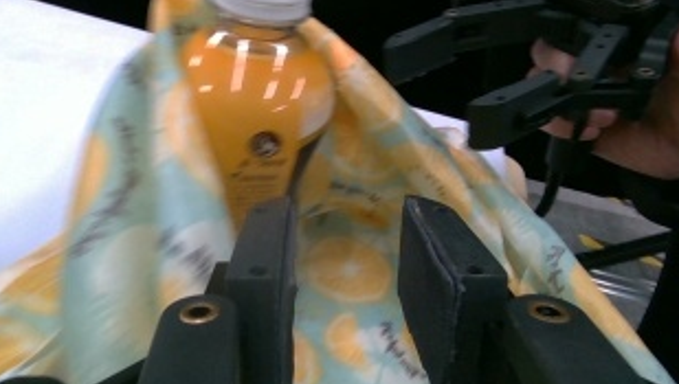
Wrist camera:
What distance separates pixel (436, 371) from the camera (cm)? 8.4 cm
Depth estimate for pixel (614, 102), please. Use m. 0.205 m
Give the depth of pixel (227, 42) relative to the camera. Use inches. 6.1 in
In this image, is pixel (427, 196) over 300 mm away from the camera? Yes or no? No
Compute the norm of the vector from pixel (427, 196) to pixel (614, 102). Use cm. 8.4 cm
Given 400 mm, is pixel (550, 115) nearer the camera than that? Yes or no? Yes
